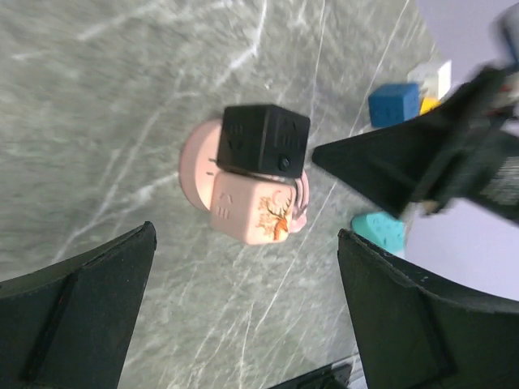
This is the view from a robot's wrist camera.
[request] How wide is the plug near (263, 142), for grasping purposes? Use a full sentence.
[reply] The true width of the plug near (263, 142) is 7.9 centimeters.
